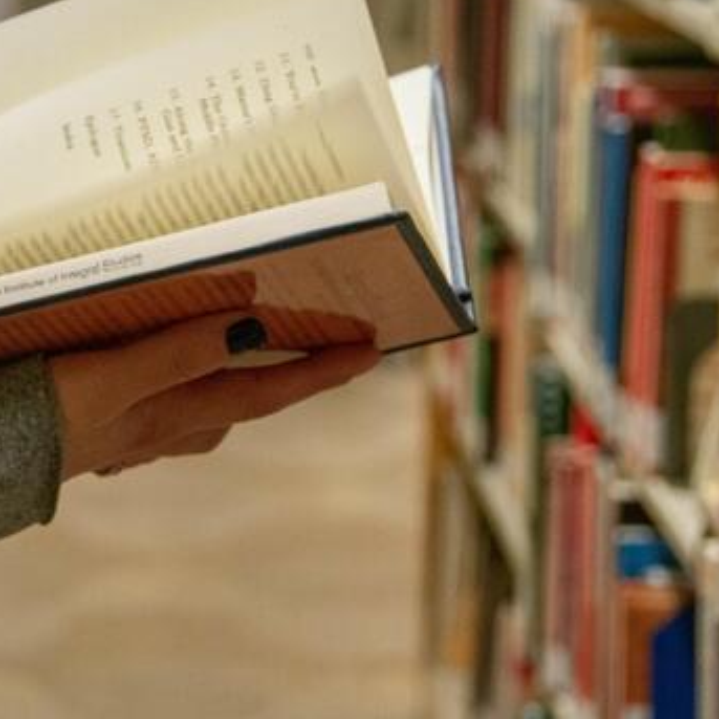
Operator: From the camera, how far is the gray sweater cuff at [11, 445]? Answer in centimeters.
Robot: 135.6cm
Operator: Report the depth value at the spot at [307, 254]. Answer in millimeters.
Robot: 1316mm
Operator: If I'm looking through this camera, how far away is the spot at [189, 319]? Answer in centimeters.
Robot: 137.5cm
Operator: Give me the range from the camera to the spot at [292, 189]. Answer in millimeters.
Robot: 1335mm
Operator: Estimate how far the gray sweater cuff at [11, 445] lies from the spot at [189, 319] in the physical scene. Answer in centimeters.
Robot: 8.4cm
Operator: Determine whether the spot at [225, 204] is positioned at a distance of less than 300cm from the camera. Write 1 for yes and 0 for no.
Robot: 1
